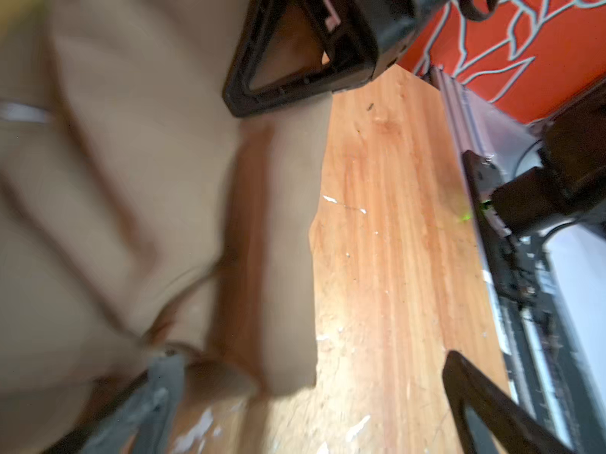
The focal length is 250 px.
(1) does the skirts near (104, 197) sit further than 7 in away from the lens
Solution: No.
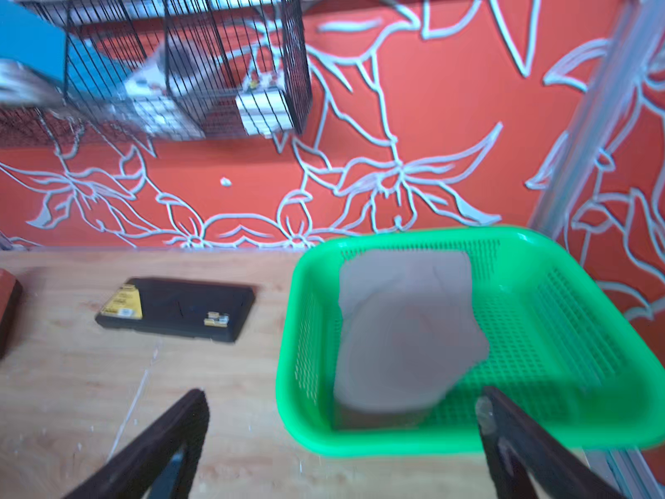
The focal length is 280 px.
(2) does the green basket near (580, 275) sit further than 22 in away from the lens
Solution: No.
